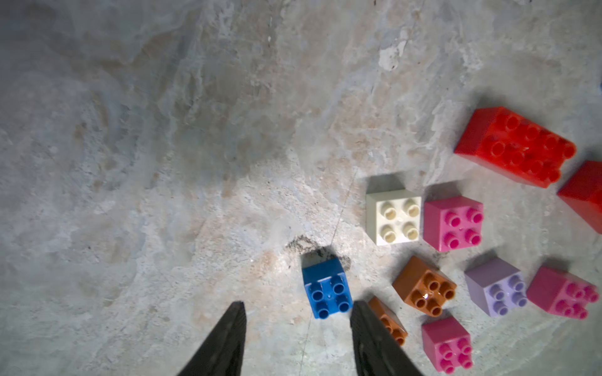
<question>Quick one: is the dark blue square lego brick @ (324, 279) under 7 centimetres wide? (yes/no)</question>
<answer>yes</answer>
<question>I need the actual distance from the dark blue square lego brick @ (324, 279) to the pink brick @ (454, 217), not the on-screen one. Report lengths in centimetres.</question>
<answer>10.3 centimetres</answer>
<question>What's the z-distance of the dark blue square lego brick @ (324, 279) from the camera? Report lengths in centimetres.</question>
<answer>16.0 centimetres</answer>
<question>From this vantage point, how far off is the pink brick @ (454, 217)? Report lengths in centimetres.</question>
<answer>15.1 centimetres</answer>
